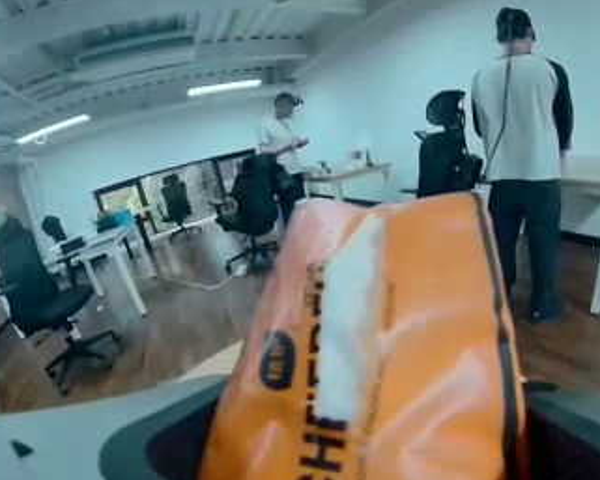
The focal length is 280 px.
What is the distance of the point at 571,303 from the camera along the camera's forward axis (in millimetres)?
1145

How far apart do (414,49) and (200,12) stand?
2547mm

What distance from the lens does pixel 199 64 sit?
3.95m

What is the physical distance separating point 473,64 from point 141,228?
5.77 metres

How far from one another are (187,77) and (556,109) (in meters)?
5.80

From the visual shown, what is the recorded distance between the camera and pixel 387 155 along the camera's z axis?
3549mm

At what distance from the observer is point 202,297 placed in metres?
2.61

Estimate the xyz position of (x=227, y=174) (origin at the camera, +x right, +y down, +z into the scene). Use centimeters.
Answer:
(-161.5, -141.7, 619.3)

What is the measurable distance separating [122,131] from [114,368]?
4.77 m

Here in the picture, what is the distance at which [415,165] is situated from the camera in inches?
124.03

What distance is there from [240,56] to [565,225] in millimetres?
4878

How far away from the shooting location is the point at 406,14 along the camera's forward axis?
2.44m

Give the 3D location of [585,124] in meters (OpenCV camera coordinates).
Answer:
(2.065, -0.905, 1.330)

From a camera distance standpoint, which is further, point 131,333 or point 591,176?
point 131,333

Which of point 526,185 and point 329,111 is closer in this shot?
point 526,185

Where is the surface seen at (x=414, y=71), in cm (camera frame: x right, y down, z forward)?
(118.3, -189.0, 266.8)

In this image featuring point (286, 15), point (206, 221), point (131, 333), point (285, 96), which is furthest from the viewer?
point (206, 221)

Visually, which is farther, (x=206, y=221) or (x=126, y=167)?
(x=206, y=221)

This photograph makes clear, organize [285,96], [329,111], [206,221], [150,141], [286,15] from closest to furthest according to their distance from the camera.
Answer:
[285,96]
[286,15]
[329,111]
[150,141]
[206,221]

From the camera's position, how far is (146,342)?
2069 millimetres

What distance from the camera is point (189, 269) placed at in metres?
3.45

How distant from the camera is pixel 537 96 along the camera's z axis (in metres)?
0.83

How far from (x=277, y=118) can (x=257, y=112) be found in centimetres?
344.8
